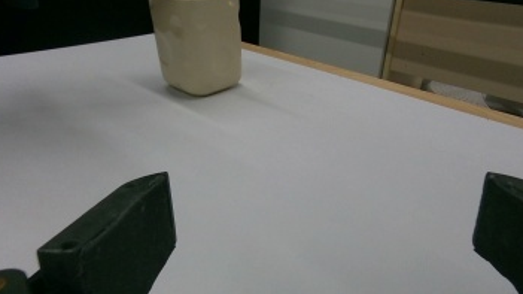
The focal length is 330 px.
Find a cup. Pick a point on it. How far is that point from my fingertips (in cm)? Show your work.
Where the fingertips would meet: pixel (319, 182), depth ≈ 11.2 cm
Cup: pixel (192, 11), depth ≈ 32.9 cm
Ahead = object depth − fingertip depth = 32.9 − 11.2 = 21.7 cm
Right of the fingertips ≈ -11.2 cm
Down from the fingertips ≈ -16.2 cm
Straight-line distance = √(ahead² + right² + down²) = √(21.7² + (-11.2)² + (-16.2)²) = 29.3 cm
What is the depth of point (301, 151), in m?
0.29
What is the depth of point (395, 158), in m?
0.29
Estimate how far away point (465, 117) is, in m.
0.37
